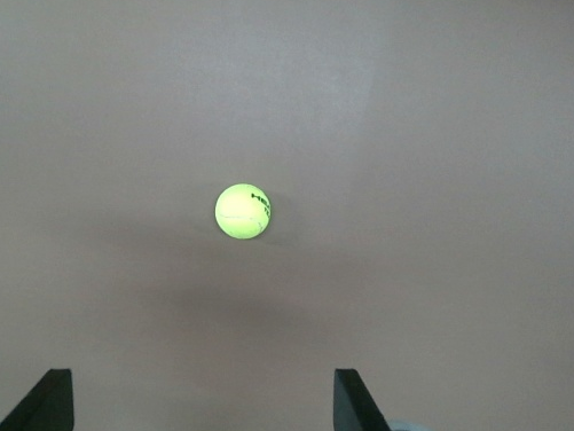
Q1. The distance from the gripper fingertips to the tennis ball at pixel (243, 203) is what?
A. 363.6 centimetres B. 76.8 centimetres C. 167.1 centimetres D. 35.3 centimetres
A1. D

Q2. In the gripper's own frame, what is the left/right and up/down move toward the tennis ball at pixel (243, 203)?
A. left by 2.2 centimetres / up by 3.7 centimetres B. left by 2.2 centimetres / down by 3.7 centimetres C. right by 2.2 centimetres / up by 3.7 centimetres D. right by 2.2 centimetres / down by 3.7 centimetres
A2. C

